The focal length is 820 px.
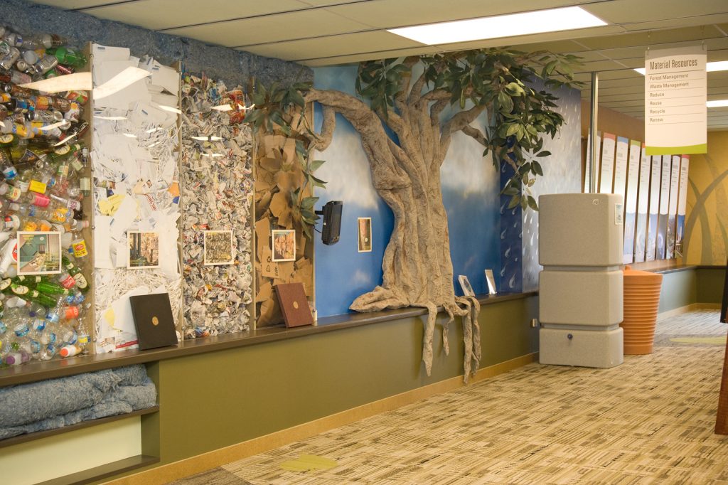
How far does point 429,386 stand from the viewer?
6.92 meters

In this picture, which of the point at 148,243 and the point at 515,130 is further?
the point at 515,130

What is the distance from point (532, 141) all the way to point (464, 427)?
365cm

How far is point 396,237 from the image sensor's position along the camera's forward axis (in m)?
6.90

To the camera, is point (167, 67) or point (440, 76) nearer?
point (167, 67)

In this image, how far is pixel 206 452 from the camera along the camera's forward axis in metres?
4.84

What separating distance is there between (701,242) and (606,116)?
172 inches

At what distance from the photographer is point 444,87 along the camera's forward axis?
6969 millimetres

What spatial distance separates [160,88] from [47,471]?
7.41 ft

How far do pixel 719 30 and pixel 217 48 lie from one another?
4.38m

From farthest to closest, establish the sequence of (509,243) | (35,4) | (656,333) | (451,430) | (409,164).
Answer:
1. (656,333)
2. (509,243)
3. (409,164)
4. (451,430)
5. (35,4)

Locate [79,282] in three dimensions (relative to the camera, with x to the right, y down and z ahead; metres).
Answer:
(-1.55, 0.22, 4.48)

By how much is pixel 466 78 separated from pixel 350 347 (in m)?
2.38

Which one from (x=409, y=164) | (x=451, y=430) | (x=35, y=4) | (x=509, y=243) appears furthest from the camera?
(x=509, y=243)

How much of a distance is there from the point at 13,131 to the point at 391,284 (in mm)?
3537

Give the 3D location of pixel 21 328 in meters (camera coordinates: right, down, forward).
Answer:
(-1.75, 0.44, 4.20)

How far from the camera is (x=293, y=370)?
548 centimetres

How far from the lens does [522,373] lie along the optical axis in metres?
8.02

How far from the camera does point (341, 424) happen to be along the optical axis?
5918mm

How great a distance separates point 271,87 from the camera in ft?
18.7

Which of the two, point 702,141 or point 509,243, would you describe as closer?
point 702,141

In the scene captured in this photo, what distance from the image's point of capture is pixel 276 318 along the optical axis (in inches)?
231

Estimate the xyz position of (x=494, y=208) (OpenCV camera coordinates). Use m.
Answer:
(1.39, -0.36, 8.73)
